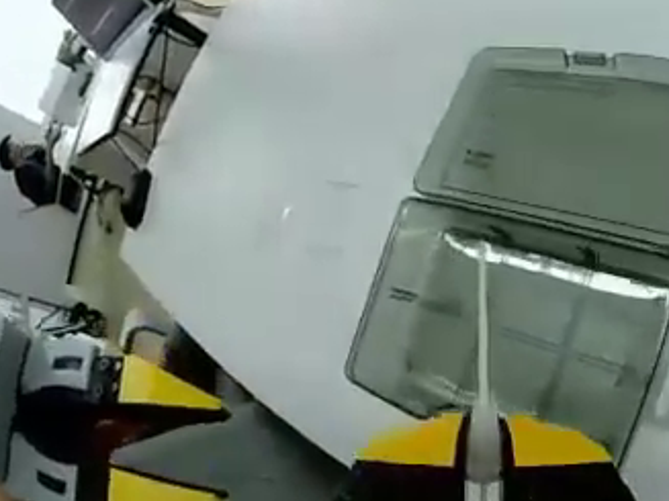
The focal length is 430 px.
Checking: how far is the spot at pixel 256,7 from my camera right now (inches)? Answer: 24.7 inches
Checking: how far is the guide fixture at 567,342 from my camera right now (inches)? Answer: 8.2 inches
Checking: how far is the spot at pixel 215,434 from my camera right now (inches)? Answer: 13.5 inches
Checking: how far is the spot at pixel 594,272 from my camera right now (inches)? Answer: 8.1 inches
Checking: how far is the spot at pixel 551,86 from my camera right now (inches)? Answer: 9.0 inches
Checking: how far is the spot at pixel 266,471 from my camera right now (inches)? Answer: 12.4 inches
